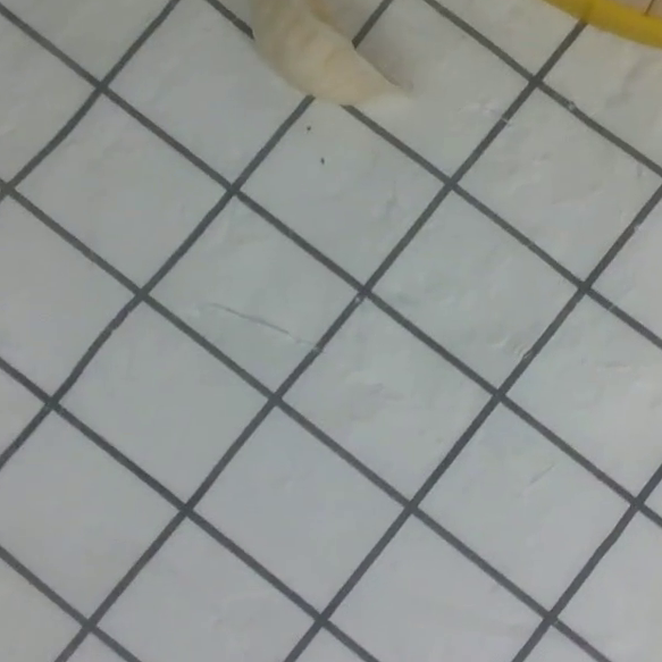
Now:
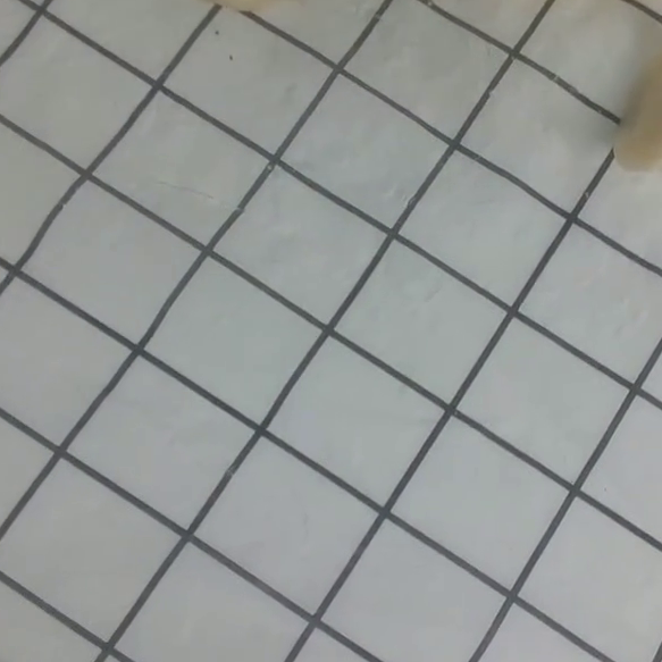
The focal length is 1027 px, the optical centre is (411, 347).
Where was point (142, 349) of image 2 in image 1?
[191, 509]
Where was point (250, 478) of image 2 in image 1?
out of view
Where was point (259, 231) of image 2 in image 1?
[339, 378]
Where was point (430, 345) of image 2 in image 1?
[531, 541]
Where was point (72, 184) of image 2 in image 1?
[124, 305]
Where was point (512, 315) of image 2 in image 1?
[637, 507]
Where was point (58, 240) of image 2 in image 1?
[103, 372]
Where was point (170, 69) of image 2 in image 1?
[250, 171]
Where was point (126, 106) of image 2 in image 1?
[195, 212]
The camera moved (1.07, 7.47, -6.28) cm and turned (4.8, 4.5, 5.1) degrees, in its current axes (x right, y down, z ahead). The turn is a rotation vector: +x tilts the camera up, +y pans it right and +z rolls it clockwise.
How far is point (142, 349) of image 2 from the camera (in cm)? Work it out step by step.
Same point in image 1: (191, 509)
Lens distortion: small
With the camera's turn undone = (191, 509) rotated by (-4.8, -4.5, -5.1) degrees = (120, 626)
Disparity in y = 626 − 349 = 277 px
Pixels from centre = 626 − 347 = 279 px
Depth = (focal length × move down − pixels from centre × move ahead) / disparity = (1027 × 7.47 − 279 × (-6.28)) / 277 = (7671.69 − (-1752.12)) / 277 = 9423.81 / 277 = 34.0 cm
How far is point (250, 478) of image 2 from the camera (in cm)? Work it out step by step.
Same point in image 1: out of view, so can't triangulate
Depth ≈ 32.9 cm
